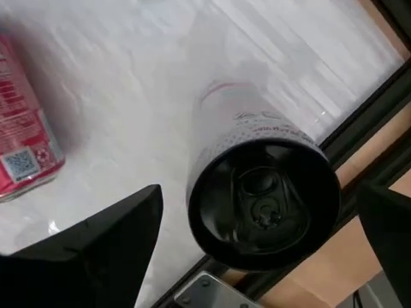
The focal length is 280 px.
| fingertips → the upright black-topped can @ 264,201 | 1.2 cm. |
